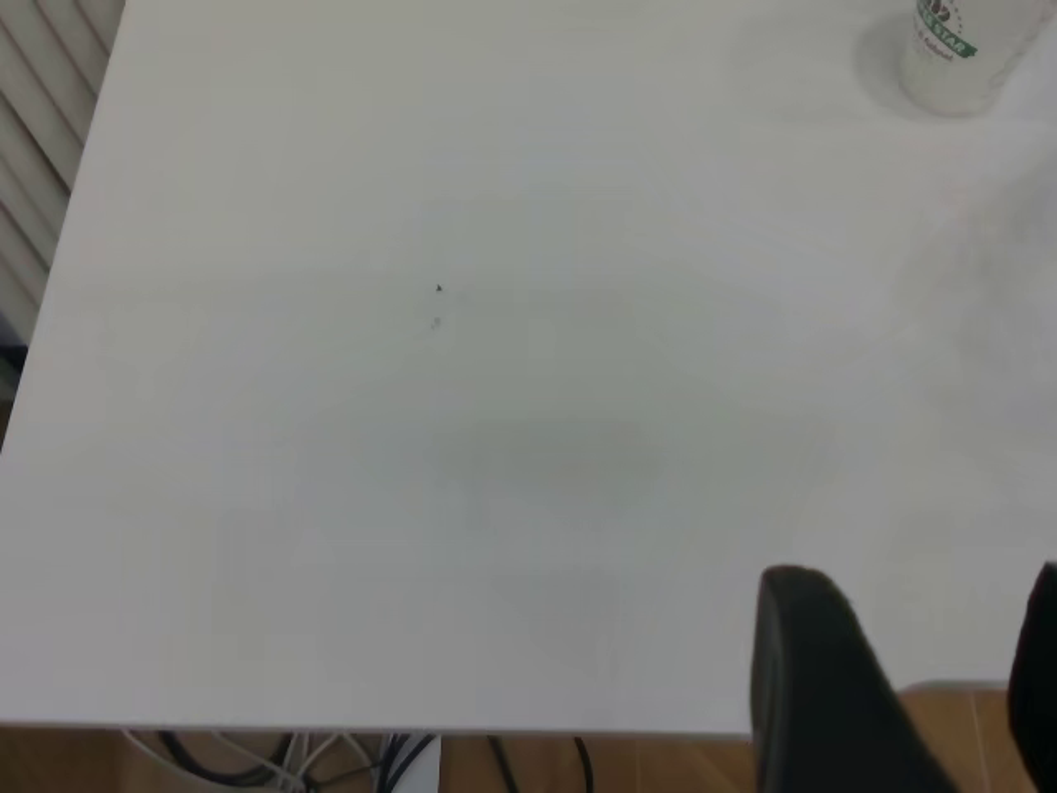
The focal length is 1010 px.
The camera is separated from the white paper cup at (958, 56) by 57.0 cm.
